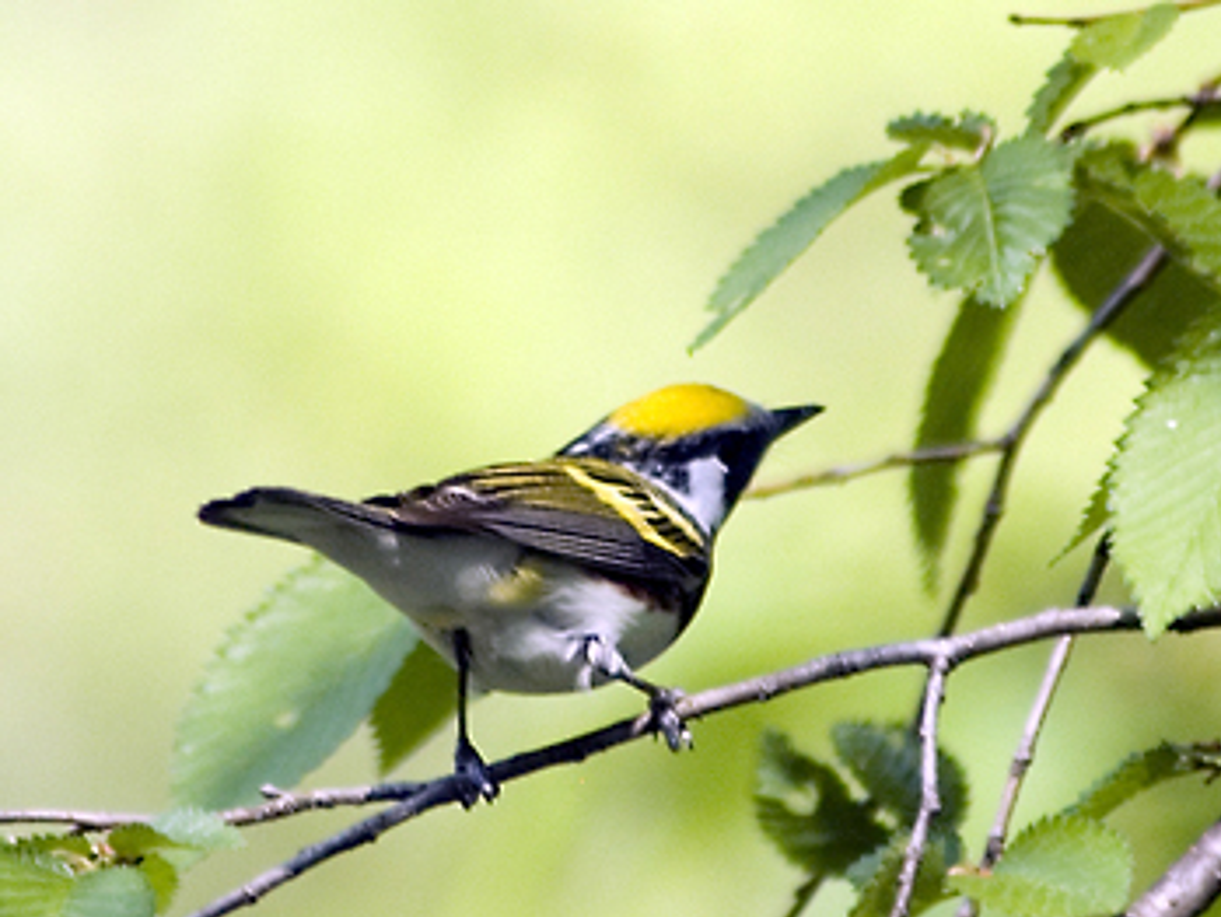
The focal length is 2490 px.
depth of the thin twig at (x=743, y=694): 42 centimeters
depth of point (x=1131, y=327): 48 centimeters
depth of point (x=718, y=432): 62 centimeters
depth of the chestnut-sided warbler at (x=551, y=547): 52 centimeters
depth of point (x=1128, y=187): 43 centimeters
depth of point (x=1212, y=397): 39 centimeters
